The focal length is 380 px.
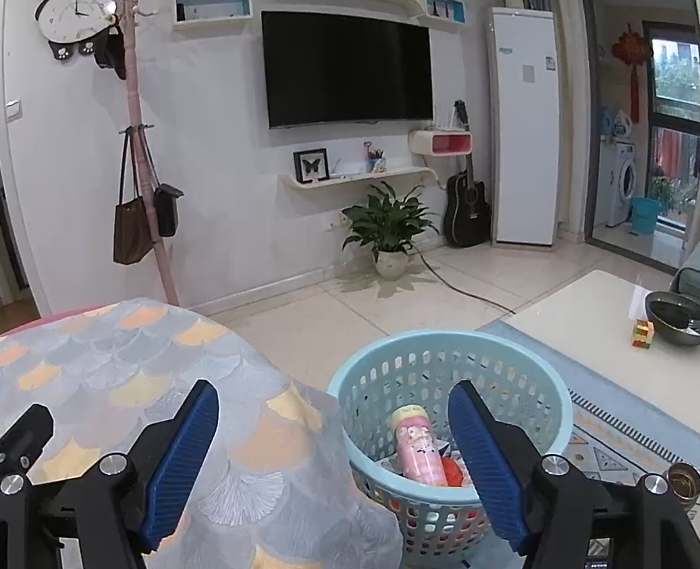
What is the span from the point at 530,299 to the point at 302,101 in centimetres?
155.4

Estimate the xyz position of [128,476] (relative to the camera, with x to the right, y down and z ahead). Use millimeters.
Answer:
(-48, 42, 66)

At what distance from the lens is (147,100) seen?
1425 millimetres

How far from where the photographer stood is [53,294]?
4.783 ft

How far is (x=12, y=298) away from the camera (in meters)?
2.33

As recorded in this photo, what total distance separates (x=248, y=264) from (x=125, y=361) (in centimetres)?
168.1

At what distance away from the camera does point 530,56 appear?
198.7cm

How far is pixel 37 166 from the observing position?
123.9 cm

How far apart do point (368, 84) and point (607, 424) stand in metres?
1.94

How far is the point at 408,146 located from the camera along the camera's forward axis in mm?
2265

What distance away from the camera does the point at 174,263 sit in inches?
69.05

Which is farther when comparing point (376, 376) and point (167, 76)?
point (167, 76)

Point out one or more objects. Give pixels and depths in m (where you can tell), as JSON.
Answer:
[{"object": "dark bowl", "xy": [681, 317]}, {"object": "light blue perforated basket", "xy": [461, 361], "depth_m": 0.495}, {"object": "round table", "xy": [100, 361], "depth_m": 0.321}, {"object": "metal flask", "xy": [686, 484]}, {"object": "blue rug", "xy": [641, 448], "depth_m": 0.516}, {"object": "white coffee table", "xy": [647, 361], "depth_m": 0.735}]

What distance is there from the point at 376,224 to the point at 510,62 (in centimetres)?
146.3

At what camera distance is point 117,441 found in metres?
0.23

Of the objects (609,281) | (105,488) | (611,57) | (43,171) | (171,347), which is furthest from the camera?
(611,57)

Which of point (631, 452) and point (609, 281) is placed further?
point (609, 281)

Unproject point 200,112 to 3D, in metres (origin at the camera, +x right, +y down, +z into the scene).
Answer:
(-0.696, -0.816, 1.576)
